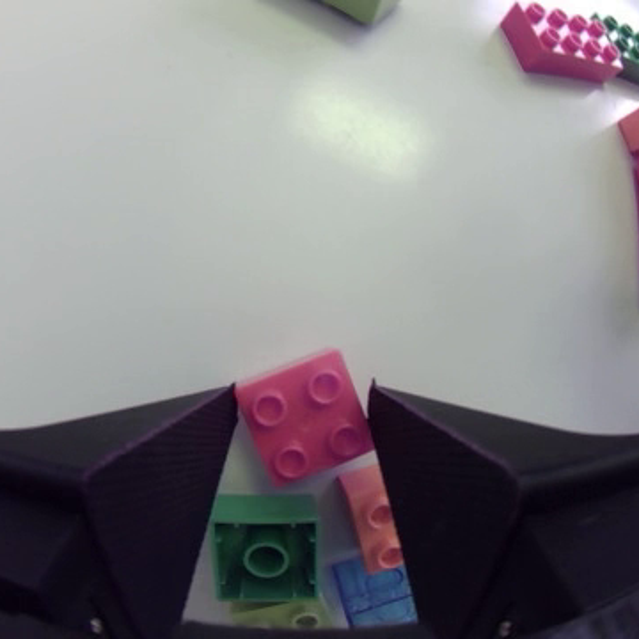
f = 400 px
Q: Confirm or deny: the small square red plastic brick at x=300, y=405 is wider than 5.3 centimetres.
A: No
